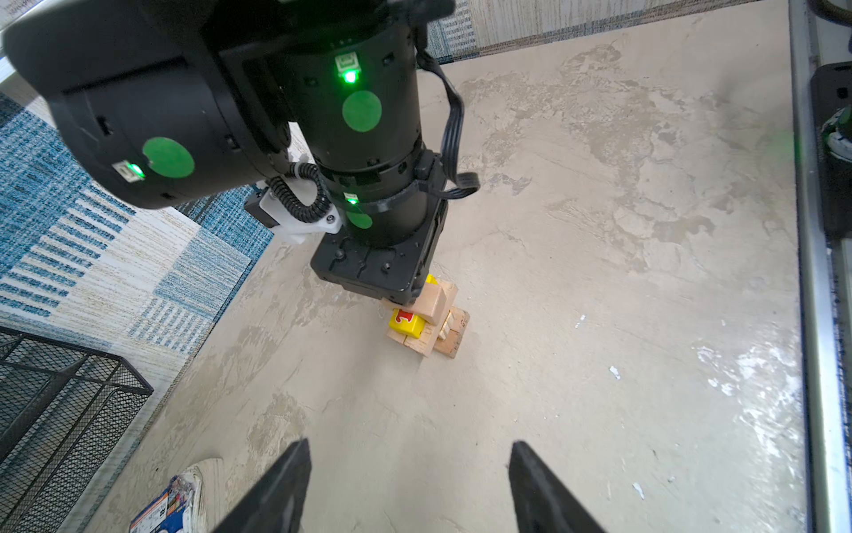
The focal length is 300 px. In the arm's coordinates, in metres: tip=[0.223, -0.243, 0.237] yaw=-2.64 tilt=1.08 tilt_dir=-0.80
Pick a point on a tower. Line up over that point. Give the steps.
Tower: pixel (431, 325)
Going straight down, the gripper lands at: (519, 443)
Error right in the picture ≈ -0.059 m
Error up in the picture ≈ 0.095 m
Picture right, in the arm's axes = (cos(yaw), sin(yaw)) = (cos(-2.64), sin(-2.64)) = (-0.877, -0.481)
Picture up, in the arm's axes = (-sin(yaw), cos(yaw)) = (0.481, -0.877)
Move = error right × picture right + error up × picture up = -0.059 × (-0.877, -0.481) + 0.095 × (0.481, -0.877) = (0.097, -0.055) m
Target = tip + move = (0.223, -0.243) + (0.097, -0.055) = (0.320, -0.298) m
Distance to move = √(0.097² + (-0.055)²) = 0.112 m
Lined up before moving (within 0.02 m)? 0.112 ≥ 0.02, so no
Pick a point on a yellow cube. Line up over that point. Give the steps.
Yellow cube: pixel (405, 323)
Going straight down, the gripper lands at: (519, 443)
Error right in the picture ≈ -0.078 m
Error up in the picture ≈ 0.095 m
Picture right, in the arm's axes = (cos(yaw), sin(yaw)) = (cos(-2.64), sin(-2.64)) = (-0.877, -0.481)
Picture up, in the arm's axes = (-sin(yaw), cos(yaw)) = (0.481, -0.877)
Move = error right × picture right + error up × picture up = -0.078 × (-0.877, -0.481) + 0.095 × (0.481, -0.877) = (0.114, -0.046) m
Target = tip + move = (0.223, -0.243) + (0.114, -0.046) = (0.337, -0.289) m
Distance to move = √(0.114² + (-0.046)²) = 0.123 m
Lined up before moving (within 0.02 m)? 0.123 ≥ 0.02, so no
